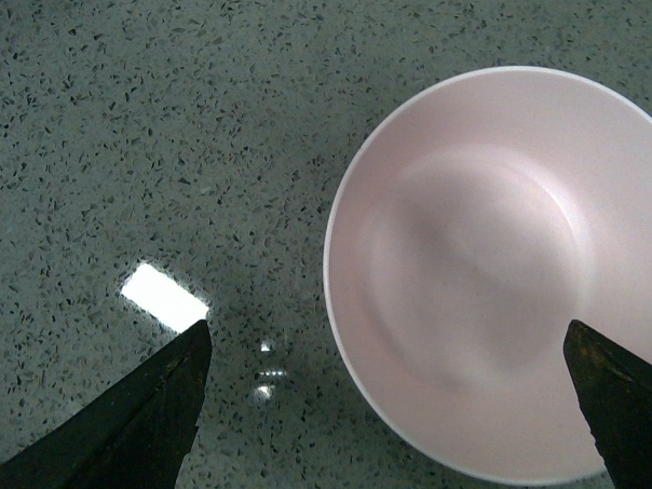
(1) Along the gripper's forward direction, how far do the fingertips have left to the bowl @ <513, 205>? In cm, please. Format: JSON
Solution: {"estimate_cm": 7.4}
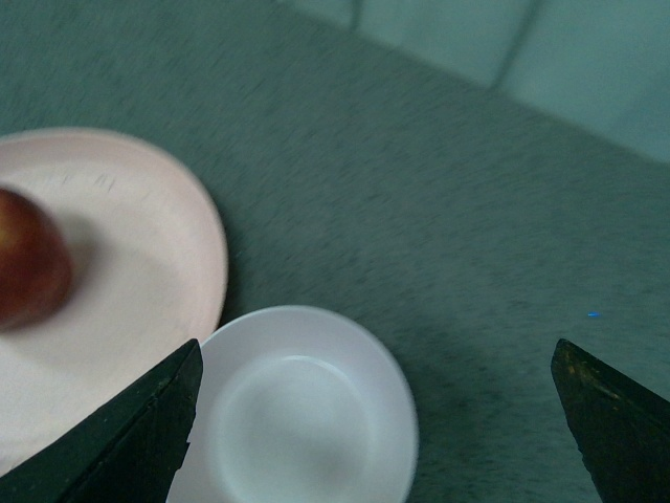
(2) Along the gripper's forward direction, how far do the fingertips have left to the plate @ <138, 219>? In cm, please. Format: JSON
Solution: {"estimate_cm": 19.5}
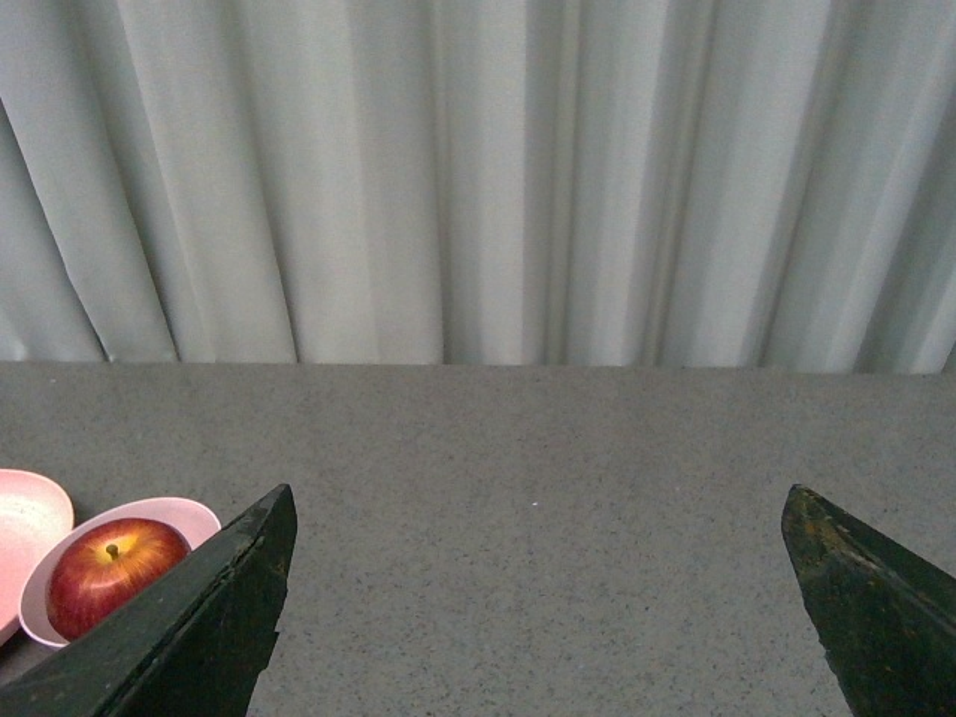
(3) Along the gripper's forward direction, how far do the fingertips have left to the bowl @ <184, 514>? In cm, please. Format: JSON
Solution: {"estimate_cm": 25.2}
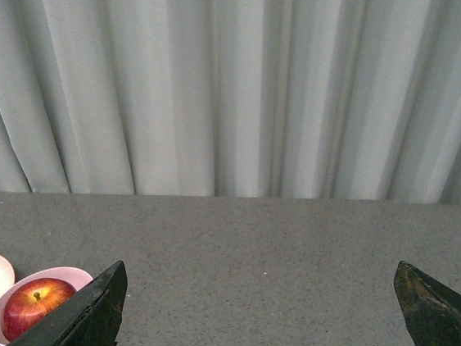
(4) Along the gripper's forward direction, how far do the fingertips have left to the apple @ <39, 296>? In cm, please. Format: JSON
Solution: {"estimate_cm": 18.5}
